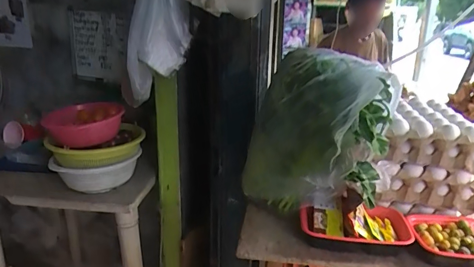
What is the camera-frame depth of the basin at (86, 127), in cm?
119.2
